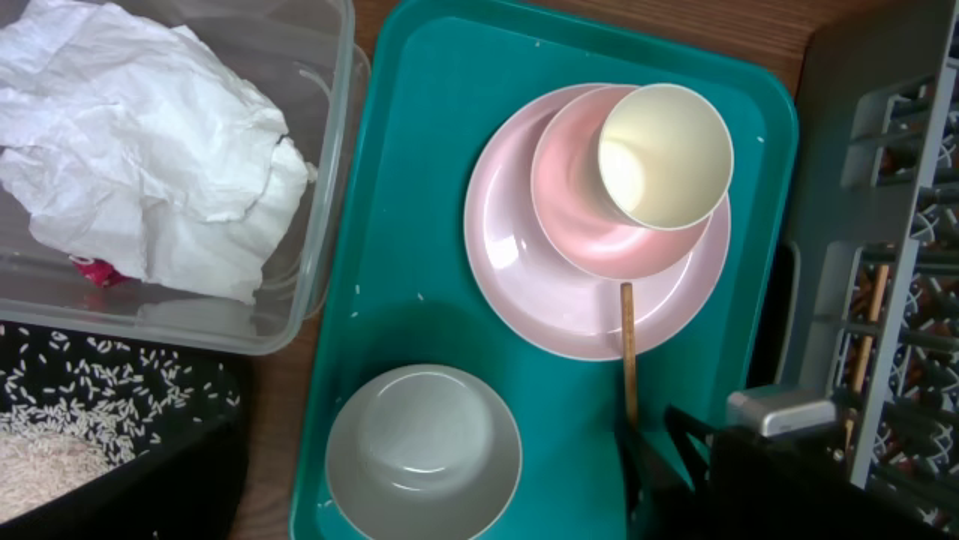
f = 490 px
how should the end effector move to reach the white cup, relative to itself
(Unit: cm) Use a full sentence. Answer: My fingers reach the white cup once I move 11.2 cm to the right, 1.7 cm up and 22.7 cm forward.
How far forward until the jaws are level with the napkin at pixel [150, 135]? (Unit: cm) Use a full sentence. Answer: The fingertips would come level with the napkin after a forward move of 20.6 cm.
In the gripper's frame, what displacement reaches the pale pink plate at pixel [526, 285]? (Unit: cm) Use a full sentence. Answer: It's 3.2 cm to the right, 8.6 cm down and 23.0 cm forward in the gripper's frame.
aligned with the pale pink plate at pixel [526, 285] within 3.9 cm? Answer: No.
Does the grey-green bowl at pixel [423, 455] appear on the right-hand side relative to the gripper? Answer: No.
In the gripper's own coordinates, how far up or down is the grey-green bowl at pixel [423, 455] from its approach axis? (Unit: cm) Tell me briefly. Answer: It's 19.4 cm down in the gripper's frame.
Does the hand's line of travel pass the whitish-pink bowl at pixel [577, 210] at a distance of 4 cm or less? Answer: No.
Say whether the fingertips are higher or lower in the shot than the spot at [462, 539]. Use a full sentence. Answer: In the shot, the fingertips appear higher than the spot at [462, 539].
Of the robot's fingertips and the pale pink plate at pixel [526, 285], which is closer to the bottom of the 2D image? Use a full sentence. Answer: The robot's fingertips are closer to the bottom edge than the pale pink plate at pixel [526, 285].
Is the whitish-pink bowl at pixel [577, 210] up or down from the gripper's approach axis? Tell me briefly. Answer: It's down in the gripper's frame.
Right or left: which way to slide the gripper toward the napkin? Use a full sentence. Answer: In the photo, the napkin is found to the left of the gripper.
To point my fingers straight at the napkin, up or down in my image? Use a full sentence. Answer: From the wrist cam's viewpoint, getting the tool on the napkin means going up.
